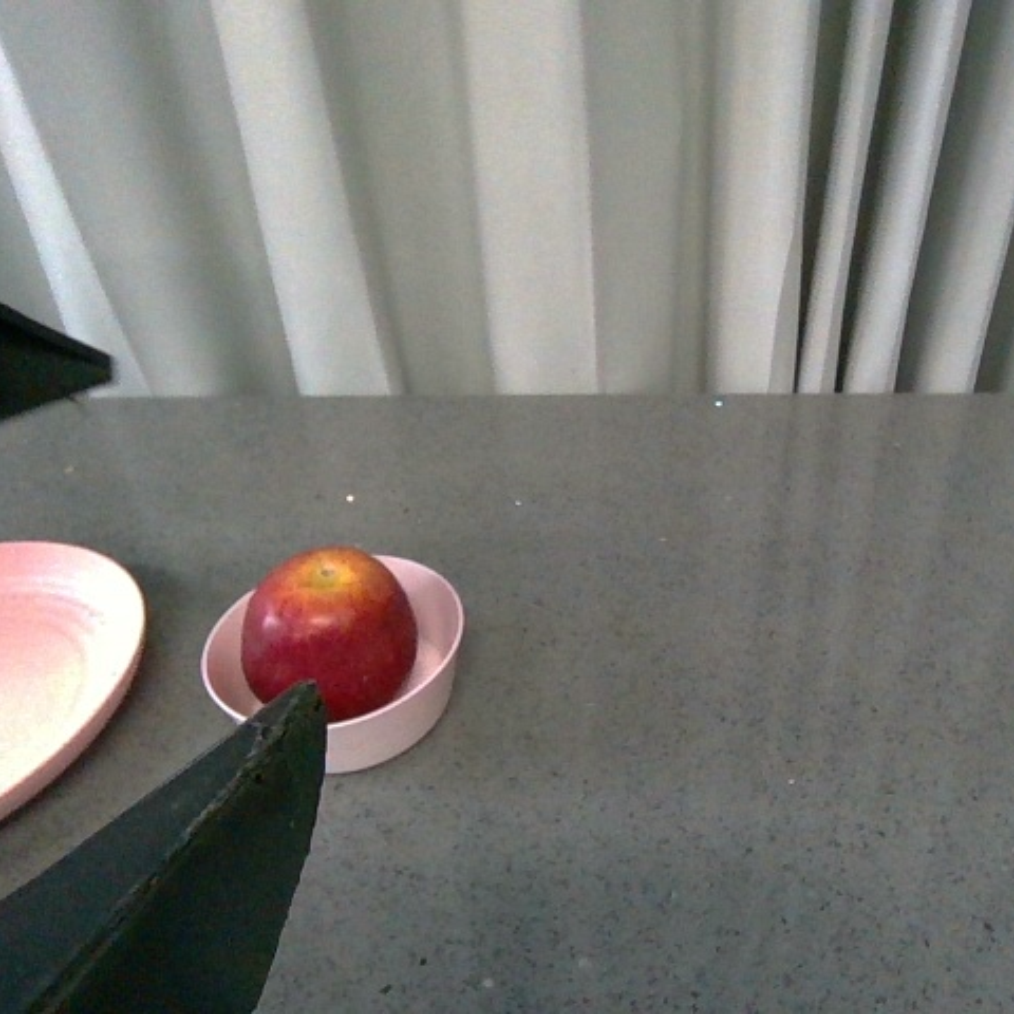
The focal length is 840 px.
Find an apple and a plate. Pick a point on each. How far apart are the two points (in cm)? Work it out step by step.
Apple: at (330, 622), depth: about 36.4 cm
Plate: at (34, 622), depth: about 45.9 cm
Gap across the image: about 19.6 cm
Depth gap = 45.9 - 36.4 = 9.5 cm
Straight-line distance = sqrt(gap across the image^2 + depth gap^2) = sqrt(19.6^2 + 9.5^2) = 21.8 cm
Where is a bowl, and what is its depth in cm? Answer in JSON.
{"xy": [372, 738], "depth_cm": 36.5}
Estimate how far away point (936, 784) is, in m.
0.373
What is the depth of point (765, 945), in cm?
31.2
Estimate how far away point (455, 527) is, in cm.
54.9
